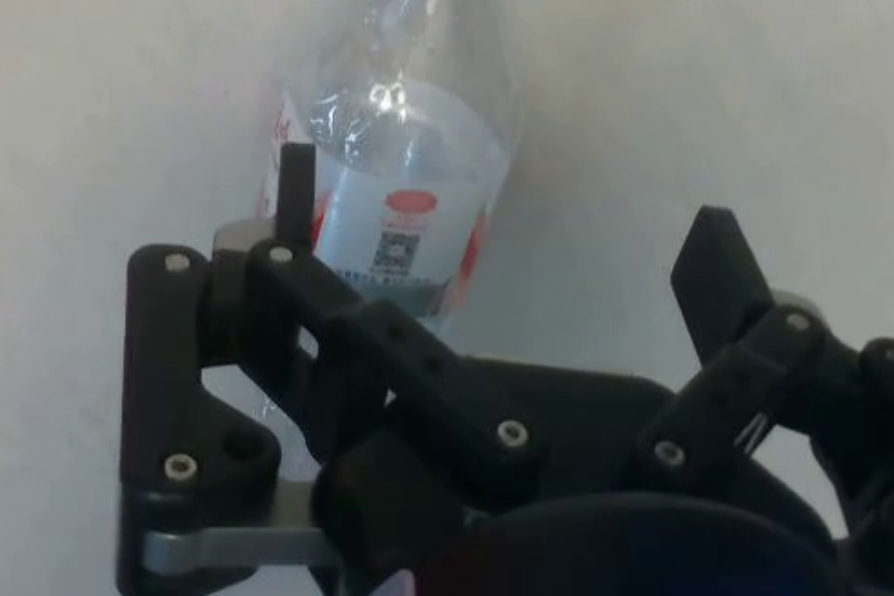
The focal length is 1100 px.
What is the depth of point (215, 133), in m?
0.343
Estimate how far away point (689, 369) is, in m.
0.421
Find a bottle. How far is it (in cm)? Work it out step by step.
Pixel: (404, 139)
Edges: (284, 99), (515, 112)
Span in pixels = √((515 - 284)² + (112 - 99)²) = 231 px
Physical span ≈ 6.3 cm
Distance = focal length × physical span / span in pixels = 1100 × 6.3 / 231 = 30.0 cm
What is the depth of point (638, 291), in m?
0.394
